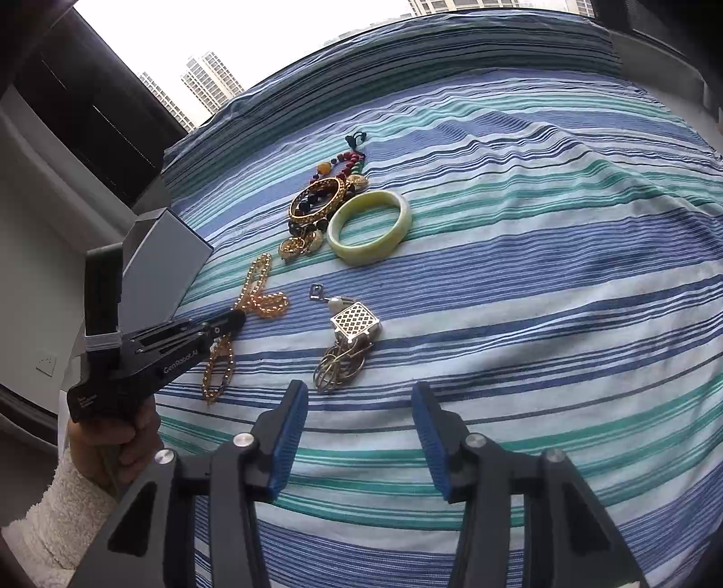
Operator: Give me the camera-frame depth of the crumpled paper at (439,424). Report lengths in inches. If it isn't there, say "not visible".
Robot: not visible
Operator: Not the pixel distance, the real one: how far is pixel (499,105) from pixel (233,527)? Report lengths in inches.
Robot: 17.3 inches.
